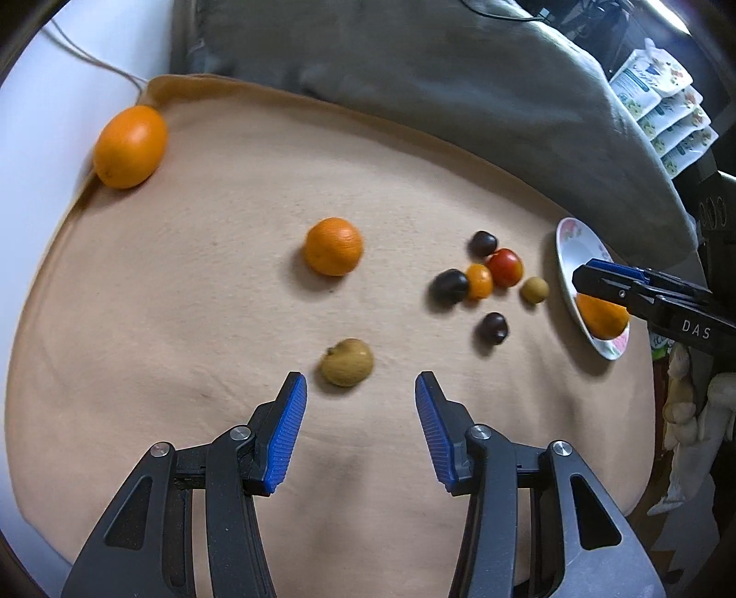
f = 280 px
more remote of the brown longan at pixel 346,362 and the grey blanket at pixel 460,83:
The grey blanket
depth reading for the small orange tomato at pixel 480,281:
197 mm
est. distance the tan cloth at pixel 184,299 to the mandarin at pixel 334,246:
96 mm
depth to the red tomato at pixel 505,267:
207 mm
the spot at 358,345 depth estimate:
153 mm
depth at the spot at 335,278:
182 mm
